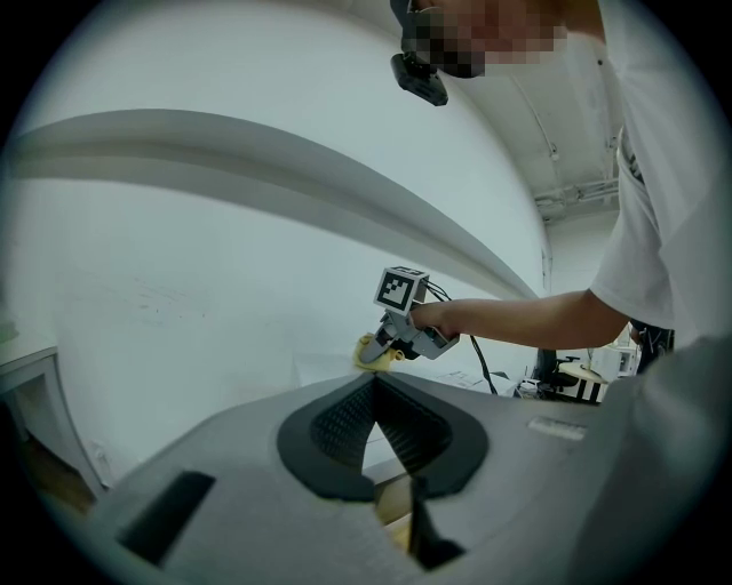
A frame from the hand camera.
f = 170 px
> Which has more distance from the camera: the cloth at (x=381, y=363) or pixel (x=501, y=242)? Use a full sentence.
Seen from the camera, of pixel (x=501, y=242) and the cloth at (x=381, y=363) the further one is pixel (x=501, y=242).
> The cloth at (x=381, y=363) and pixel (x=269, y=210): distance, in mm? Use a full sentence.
Taking depth into account, the cloth at (x=381, y=363) and pixel (x=269, y=210) are 509 mm apart.
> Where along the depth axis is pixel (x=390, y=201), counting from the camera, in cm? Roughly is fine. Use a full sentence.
In this image, the depth of pixel (x=390, y=201) is roughly 59 cm.
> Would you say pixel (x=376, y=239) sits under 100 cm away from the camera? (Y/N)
Y
